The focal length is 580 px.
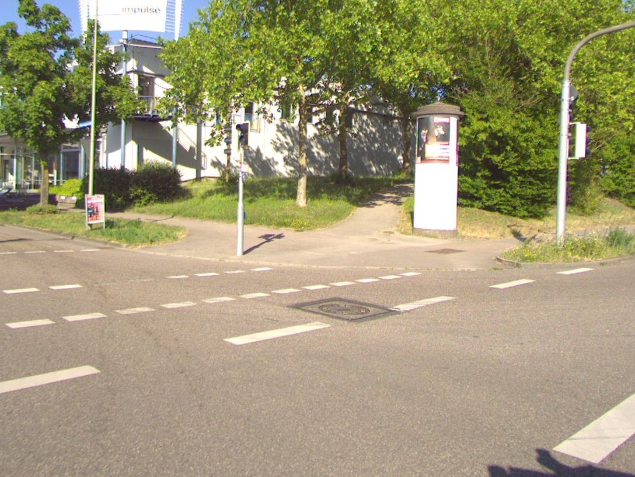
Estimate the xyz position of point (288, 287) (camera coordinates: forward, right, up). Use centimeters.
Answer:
(955, -49, -77)

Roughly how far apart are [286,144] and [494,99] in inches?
994

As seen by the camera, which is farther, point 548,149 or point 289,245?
point 548,149

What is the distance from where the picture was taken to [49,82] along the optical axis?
21772 millimetres

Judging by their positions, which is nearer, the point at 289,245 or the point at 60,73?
the point at 289,245

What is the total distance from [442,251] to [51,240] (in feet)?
35.8

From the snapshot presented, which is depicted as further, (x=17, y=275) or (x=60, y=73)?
(x=60, y=73)

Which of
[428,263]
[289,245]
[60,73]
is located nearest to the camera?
[428,263]

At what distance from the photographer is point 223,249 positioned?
14.5 metres

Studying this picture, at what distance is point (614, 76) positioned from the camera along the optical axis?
24.8 meters

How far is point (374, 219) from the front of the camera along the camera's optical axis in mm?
23344

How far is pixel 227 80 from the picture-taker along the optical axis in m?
23.6

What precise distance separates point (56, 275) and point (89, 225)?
8.76 meters

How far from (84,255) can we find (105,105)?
55.3 ft

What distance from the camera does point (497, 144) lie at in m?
24.2

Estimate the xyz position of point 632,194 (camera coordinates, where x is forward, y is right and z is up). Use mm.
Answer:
(37055, 18373, 2604)

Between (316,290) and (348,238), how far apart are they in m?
8.70

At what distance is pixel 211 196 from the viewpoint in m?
29.9

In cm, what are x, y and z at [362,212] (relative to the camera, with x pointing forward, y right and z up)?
(2543, 186, 109)

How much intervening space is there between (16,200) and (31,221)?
303 inches

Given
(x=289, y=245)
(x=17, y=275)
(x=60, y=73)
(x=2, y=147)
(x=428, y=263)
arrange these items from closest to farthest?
(x=17, y=275), (x=428, y=263), (x=289, y=245), (x=60, y=73), (x=2, y=147)

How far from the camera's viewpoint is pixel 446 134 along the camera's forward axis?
19.2 m

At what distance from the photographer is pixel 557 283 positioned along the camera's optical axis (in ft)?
35.9
